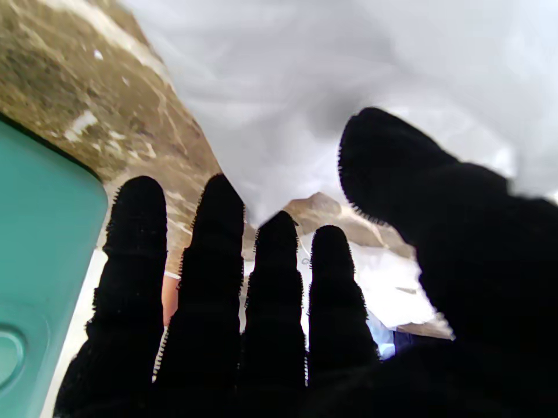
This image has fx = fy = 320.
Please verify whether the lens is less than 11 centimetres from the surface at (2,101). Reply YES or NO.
NO.
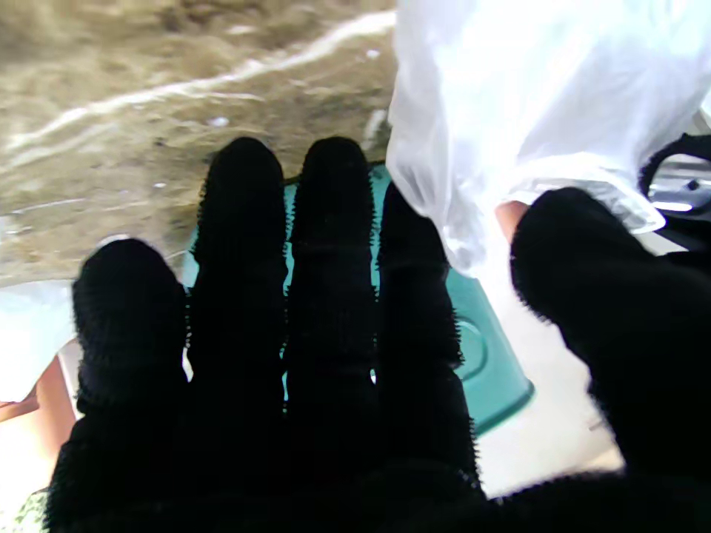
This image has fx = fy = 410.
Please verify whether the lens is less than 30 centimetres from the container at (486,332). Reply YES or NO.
YES.
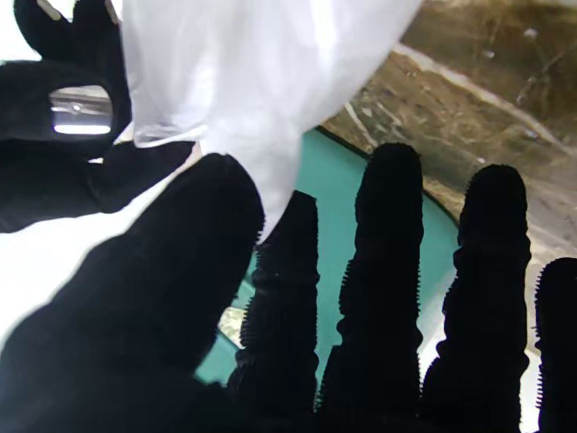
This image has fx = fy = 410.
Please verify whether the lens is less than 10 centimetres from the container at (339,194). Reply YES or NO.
NO.
